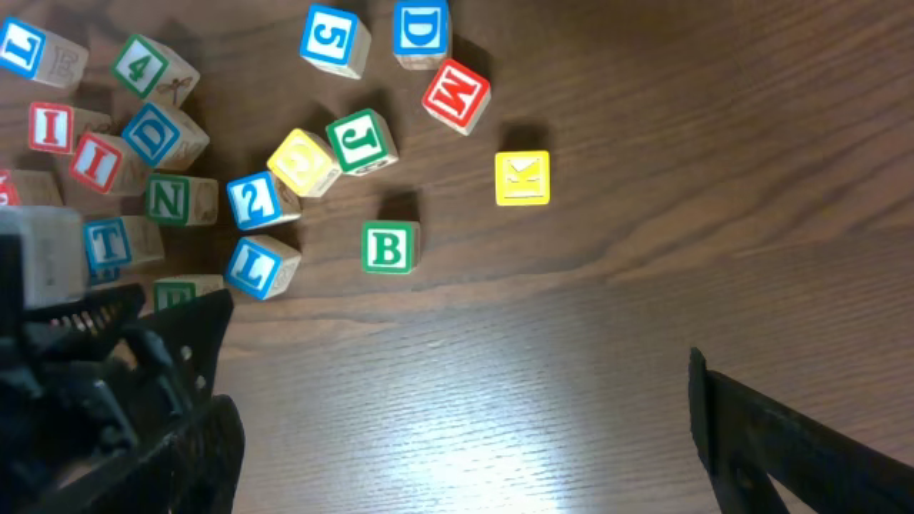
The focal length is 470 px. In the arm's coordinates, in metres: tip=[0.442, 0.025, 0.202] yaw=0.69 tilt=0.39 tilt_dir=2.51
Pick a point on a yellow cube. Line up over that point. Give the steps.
Yellow cube: pixel (521, 166)
Going straight down, the gripper lands at: (486, 291)
Error right in the image ≈ 0.020 m
Error up in the image ≈ 0.077 m
Image right, in the arm's axes = (cos(yaw), sin(yaw)) = (cos(0.69), sin(0.69)) = (0.771, 0.637)
Image up, in the arm's axes = (-sin(yaw), cos(yaw)) = (-0.637, 0.771)
Move = error right × image right + error up × image up = 0.020 × (0.771, 0.637) + 0.077 × (-0.637, 0.771) = (-0.034, 0.072) m
New position = tip + move = (0.442, 0.025) + (-0.034, 0.072) = (0.408, 0.097) m
Distance to move = √((-0.034)² + 0.072²) = 0.080 m
Lined up already (within 0.02 m)? 0.080 ≥ 0.02, so no
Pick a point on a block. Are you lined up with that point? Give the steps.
Block: pixel (264, 261)
Going straight down, the gripper lands at: (486, 291)
Error right in the image ≈ -0.135 m
Error up in the image ≈ 0.020 m
Image right, in the arm's axes = (cos(yaw), sin(yaw)) = (cos(0.69), sin(0.69)) = (0.771, 0.637)
Image up, in the arm's axes = (-sin(yaw), cos(yaw)) = (-0.637, 0.771)
Move = error right × image right + error up × image up = -0.135 × (0.771, 0.637) + 0.020 × (-0.637, 0.771) = (-0.117, -0.071) m
New position = tip + move = (0.442, 0.025) + (-0.117, -0.071) = (0.325, -0.046) m
Distance to move = √((-0.117)² + (-0.071)²) = 0.137 m
Lined up (within 0.02 m)? 0.137 ≥ 0.02, so no
